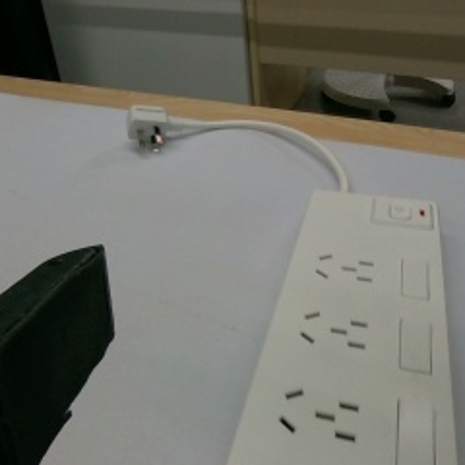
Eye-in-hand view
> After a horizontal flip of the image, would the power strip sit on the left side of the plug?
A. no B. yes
B
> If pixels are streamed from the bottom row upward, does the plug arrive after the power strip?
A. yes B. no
A
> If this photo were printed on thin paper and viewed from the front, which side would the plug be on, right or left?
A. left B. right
A
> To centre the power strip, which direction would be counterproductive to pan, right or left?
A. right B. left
B
